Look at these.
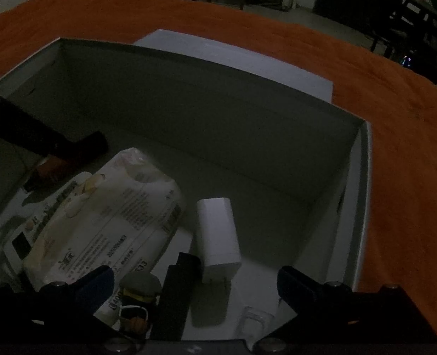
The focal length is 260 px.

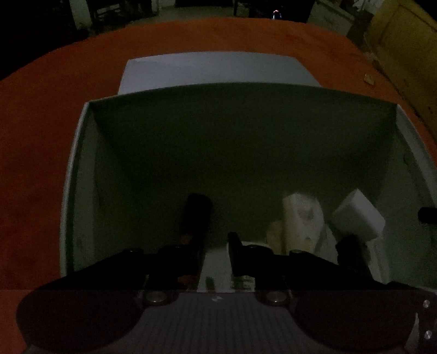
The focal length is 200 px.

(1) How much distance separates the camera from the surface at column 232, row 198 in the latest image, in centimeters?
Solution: 24 centimeters.
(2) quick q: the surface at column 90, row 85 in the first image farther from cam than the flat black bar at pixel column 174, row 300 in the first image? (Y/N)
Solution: Y.
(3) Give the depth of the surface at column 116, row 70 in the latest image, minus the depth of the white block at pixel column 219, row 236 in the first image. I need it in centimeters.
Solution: 15 centimeters.
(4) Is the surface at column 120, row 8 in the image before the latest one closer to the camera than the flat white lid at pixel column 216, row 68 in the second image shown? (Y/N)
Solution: N.
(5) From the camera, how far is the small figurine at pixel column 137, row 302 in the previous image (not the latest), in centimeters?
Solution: 19 centimeters.
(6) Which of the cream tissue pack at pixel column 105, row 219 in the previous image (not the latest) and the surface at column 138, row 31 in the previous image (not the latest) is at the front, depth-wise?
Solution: The cream tissue pack at pixel column 105, row 219 in the previous image (not the latest).
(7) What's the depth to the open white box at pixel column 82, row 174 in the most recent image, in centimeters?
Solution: 10 centimeters.
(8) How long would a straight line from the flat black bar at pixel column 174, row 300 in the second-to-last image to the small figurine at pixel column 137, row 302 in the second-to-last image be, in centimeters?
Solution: 3 centimeters.
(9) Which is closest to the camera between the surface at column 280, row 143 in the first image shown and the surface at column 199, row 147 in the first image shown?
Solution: The surface at column 280, row 143 in the first image shown.
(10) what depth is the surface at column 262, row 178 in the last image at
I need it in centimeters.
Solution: 25 centimeters.
